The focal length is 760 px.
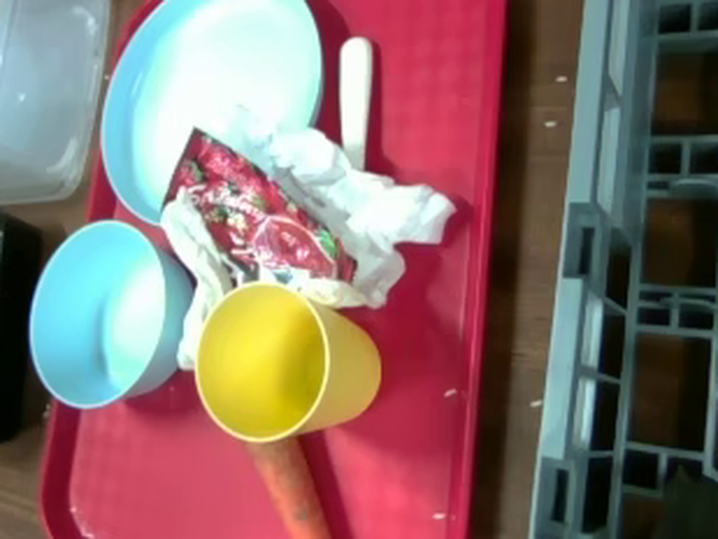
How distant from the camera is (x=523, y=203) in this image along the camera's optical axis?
40.3 cm

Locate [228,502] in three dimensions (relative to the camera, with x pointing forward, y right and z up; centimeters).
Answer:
(44.9, -7.8, -13.8)

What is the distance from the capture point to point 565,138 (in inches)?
15.72

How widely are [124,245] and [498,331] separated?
0.256m

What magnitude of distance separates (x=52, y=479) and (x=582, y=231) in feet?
1.289

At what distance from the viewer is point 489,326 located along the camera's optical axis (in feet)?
1.311

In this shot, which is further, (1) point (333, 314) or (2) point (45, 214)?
(2) point (45, 214)

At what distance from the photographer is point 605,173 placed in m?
0.319

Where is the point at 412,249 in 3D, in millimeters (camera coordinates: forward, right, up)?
(425, 29, 11)

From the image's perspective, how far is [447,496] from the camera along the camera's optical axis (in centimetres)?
39.2

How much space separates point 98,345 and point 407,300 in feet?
0.743

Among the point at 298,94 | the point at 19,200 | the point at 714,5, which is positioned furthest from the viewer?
the point at 19,200

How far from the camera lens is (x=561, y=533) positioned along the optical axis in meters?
0.288

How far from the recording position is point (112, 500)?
0.489 meters

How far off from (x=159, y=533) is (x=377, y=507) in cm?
15.1

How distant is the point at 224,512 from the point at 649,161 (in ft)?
0.997

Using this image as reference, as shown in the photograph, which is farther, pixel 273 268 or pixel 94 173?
pixel 94 173

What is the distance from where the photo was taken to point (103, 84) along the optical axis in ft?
1.865

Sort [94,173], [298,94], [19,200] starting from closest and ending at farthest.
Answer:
[298,94] → [94,173] → [19,200]

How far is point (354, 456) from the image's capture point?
419mm

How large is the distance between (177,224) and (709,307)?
0.276 meters

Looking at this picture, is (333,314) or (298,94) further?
(298,94)

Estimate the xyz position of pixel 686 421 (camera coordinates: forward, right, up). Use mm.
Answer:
(348, 144, -67)
